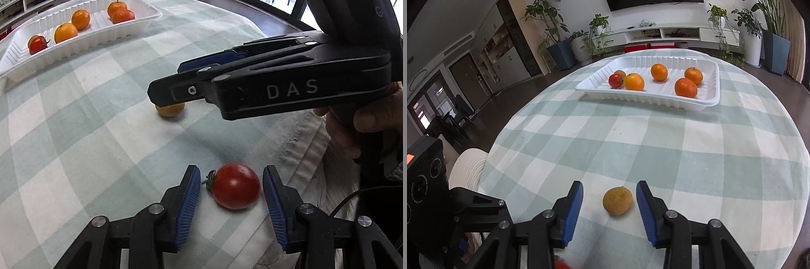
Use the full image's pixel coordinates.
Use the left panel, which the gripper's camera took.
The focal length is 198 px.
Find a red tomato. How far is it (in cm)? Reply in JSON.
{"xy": [235, 185], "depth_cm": 11.2}
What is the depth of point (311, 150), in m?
0.182
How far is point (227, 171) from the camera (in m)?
0.118
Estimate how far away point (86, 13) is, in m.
0.248
